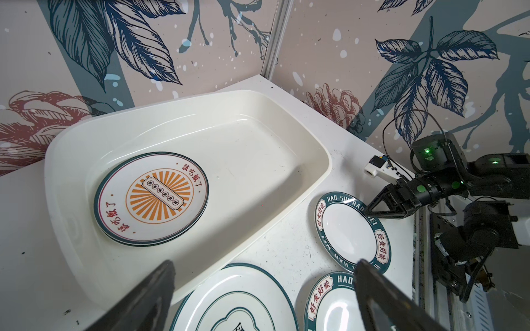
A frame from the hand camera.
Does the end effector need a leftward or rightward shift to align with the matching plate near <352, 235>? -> Right
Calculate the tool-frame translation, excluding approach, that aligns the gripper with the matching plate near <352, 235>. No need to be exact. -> Right: 0.20m, down: 0.24m
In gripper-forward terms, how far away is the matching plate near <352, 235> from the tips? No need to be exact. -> 0.24m
